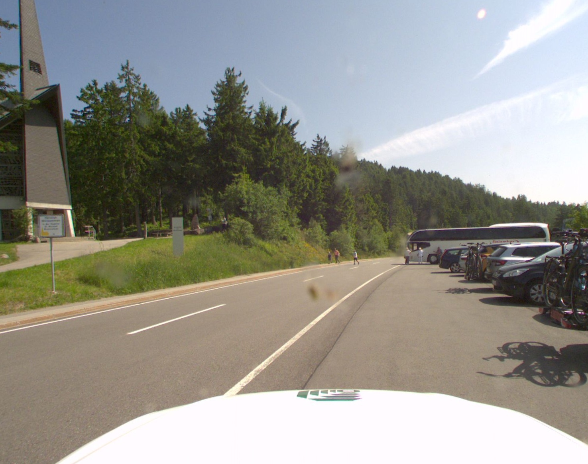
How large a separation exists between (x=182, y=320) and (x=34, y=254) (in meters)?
20.1

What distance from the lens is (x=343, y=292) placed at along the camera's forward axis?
43.0 ft

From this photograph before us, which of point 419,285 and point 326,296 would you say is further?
point 419,285

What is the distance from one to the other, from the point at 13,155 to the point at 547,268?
39553 millimetres

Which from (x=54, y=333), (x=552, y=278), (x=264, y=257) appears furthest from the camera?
(x=264, y=257)

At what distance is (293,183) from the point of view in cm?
5846

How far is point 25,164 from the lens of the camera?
33319mm

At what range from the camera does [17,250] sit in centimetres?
2668

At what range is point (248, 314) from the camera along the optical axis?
943cm

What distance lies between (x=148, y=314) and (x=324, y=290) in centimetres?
618

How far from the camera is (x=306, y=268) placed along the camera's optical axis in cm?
3294

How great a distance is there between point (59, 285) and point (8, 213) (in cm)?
2046

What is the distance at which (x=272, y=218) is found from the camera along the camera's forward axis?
3776cm

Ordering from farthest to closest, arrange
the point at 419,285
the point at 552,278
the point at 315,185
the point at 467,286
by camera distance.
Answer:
the point at 315,185
the point at 419,285
the point at 467,286
the point at 552,278

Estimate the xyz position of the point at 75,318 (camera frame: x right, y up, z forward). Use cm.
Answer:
(-568, -225, 1056)

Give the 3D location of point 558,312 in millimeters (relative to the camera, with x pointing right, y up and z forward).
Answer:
(3521, -1059, 4836)

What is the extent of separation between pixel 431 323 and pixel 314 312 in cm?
291

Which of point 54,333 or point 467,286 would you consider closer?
point 54,333

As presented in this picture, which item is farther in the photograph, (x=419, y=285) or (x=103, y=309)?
(x=419, y=285)

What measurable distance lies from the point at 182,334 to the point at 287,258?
31.4 meters

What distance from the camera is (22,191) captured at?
33951mm

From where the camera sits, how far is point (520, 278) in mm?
9228

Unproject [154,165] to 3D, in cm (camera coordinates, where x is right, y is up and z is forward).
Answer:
(-1773, 840, 5197)
